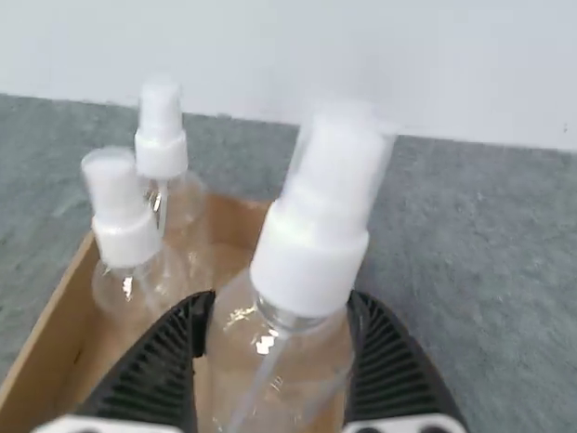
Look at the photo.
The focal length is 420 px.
**Question:** What depth does the camera see the cardboard box at pixel [47, 352] at?
**Answer:** Roughly 10.0 inches

**Question:** Give me the depth of the point at [453, 288].
**Answer:** Roughly 14.2 inches

**Question:** Between the point at [563, 158] and the point at [553, 415], which is nearer the lens?
**Answer:** The point at [553, 415]

**Question:** How far does the point at [484, 129] lie from the point of view of this shot?
**Answer:** Roughly 19.5 inches

**Question:** Please report the distance between the lens and the point at [512, 282].
**Answer:** Roughly 14.3 inches

**Question:** Where along the depth axis is the point at [52, 140], counting from the camera?
**Answer:** Roughly 17.7 inches

**Question:** Is the point at [352, 64] nearer than 10 inches to the camera or not? Reply YES or NO.
**Answer:** NO

**Question:** Find the distance between the cardboard box at pixel [47, 352] and the point at [352, 64].
**Answer:** Roughly 15.3 inches

